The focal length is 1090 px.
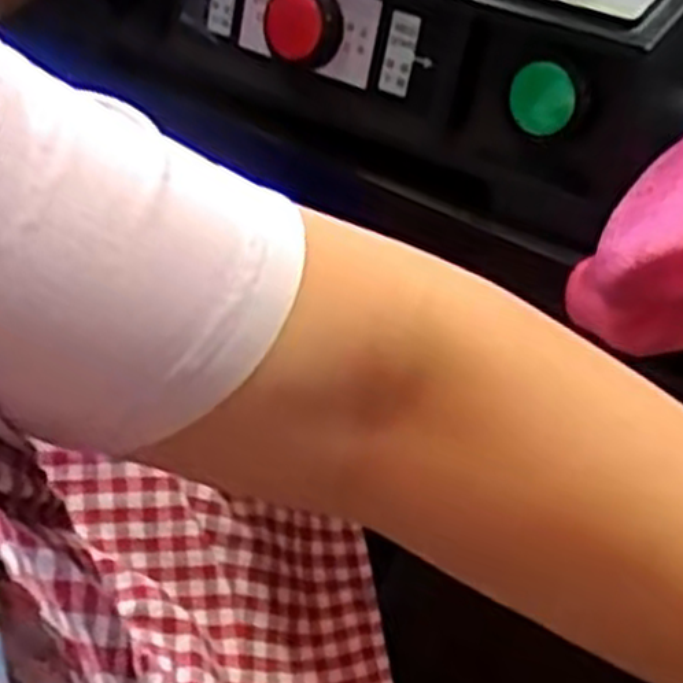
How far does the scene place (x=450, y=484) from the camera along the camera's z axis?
29.1 cm

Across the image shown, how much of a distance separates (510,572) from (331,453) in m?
0.059

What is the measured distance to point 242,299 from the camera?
0.267 meters

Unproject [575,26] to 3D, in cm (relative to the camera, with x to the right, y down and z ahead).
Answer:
(10.6, -14.3, 48.5)

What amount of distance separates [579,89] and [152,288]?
0.313 meters

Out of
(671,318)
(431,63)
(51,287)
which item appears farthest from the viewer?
(431,63)

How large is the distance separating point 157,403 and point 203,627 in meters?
0.360

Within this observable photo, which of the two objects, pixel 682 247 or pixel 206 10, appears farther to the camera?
pixel 206 10

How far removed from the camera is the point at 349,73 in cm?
57.5

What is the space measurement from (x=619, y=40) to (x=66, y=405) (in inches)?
12.49

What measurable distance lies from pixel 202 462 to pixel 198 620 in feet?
1.063

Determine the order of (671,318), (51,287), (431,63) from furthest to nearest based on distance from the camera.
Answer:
(431,63) > (671,318) > (51,287)

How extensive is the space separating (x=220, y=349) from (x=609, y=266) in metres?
0.237

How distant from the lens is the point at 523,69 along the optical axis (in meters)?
0.509

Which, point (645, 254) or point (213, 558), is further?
point (213, 558)

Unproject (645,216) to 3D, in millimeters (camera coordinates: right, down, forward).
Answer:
(128, -53, 451)

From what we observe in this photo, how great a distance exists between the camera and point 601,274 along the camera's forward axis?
1.500ft

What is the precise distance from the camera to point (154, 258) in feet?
0.841

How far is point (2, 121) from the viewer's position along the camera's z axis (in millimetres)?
243

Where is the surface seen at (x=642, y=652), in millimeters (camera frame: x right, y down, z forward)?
(82, 85, 295)

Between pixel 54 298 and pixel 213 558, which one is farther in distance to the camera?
pixel 213 558

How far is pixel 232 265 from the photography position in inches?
10.59

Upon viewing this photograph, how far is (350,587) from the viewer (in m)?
0.684
